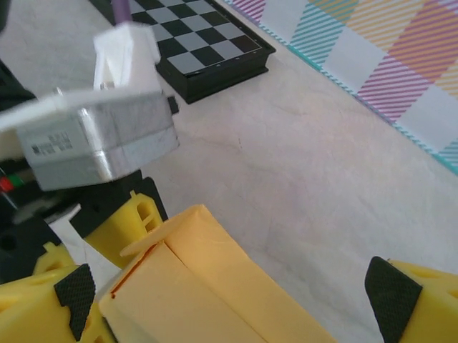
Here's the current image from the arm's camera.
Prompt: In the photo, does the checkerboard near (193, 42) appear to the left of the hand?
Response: yes

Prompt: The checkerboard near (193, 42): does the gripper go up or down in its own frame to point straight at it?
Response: The gripper should go up.

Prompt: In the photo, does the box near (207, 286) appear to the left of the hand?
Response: yes

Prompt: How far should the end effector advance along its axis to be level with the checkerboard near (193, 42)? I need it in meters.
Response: Looks like 0.411 m.

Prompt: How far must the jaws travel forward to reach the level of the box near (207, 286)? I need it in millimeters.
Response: 36 mm along the approach axis.

